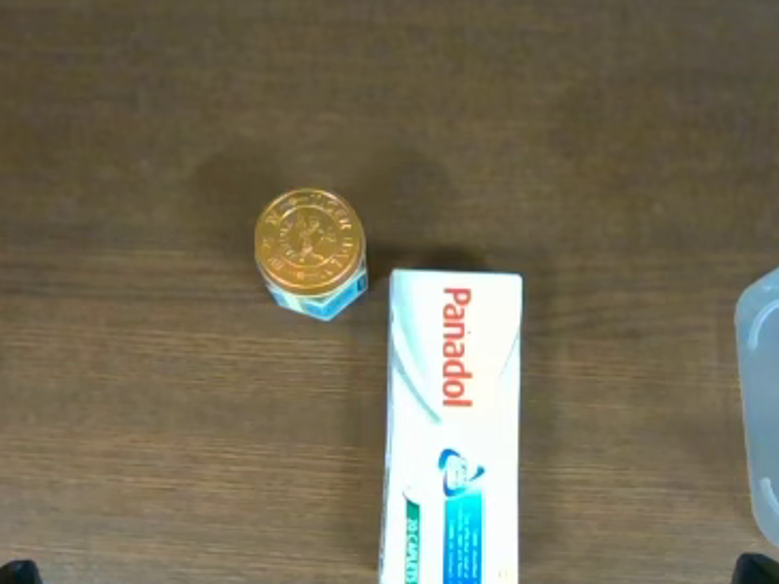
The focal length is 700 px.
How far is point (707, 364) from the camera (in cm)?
29.4
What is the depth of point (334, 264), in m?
0.250
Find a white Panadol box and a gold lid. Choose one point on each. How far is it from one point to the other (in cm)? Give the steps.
White Panadol box: pixel (450, 499), depth ≈ 25.3 cm
Gold lid: pixel (309, 232), depth ≈ 24.9 cm
Offset across the image ≈ 10.9 cm
Depth offset = 25.3 - 24.9 = 0.4 cm
Straight-line distance = √(offset across the image² + depth offset²) = √(10.9² + 0.4²) = 10.9 cm
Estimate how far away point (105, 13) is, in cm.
32.2
